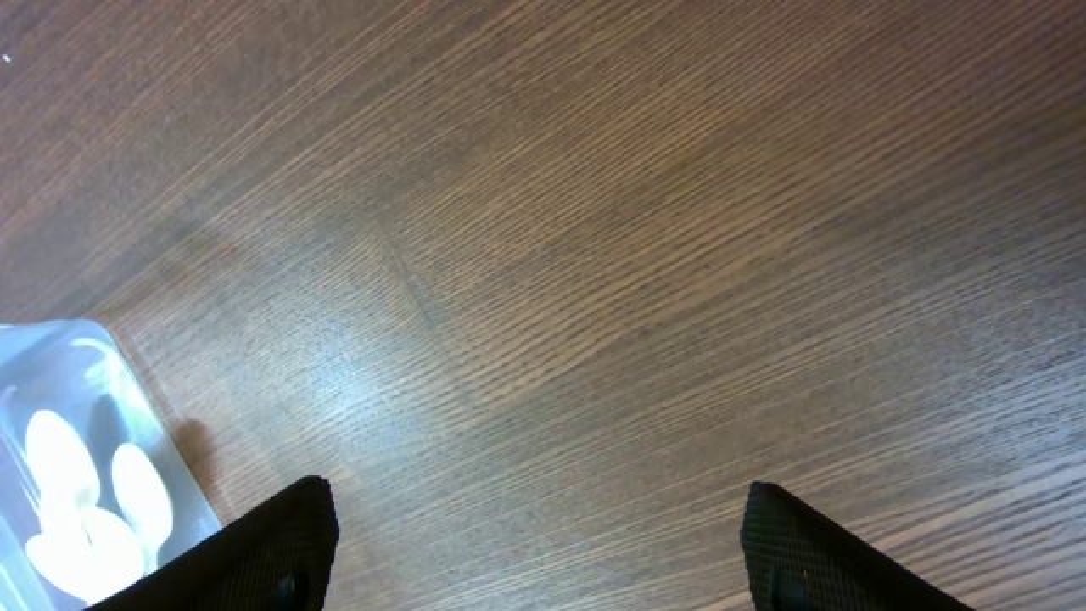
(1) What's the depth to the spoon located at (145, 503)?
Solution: Approximately 278 millimeters.
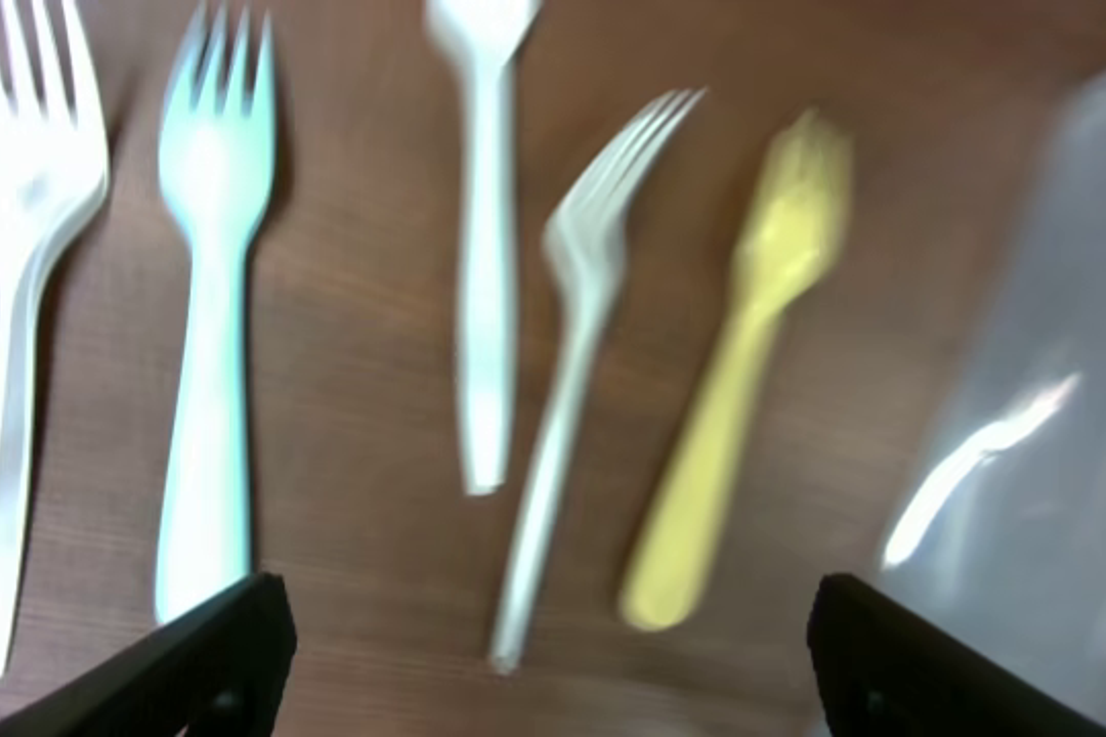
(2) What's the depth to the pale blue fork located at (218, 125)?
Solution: Approximately 158 millimeters.
